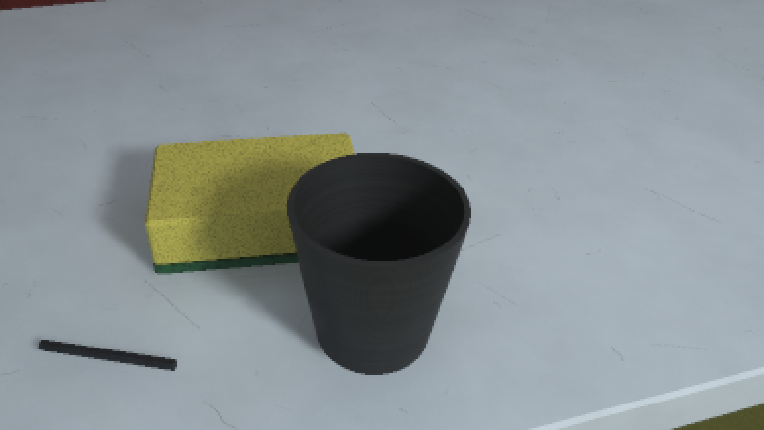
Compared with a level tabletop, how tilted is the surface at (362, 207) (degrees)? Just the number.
81
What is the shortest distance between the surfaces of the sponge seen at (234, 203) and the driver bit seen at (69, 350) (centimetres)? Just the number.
5.3
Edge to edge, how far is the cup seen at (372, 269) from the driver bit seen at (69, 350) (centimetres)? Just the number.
6.4
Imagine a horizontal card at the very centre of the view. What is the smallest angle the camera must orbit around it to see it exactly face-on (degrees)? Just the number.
51
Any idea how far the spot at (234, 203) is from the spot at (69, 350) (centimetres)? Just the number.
10.3
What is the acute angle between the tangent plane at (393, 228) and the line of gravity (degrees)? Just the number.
9
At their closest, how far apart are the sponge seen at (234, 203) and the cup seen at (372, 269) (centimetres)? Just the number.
1.9
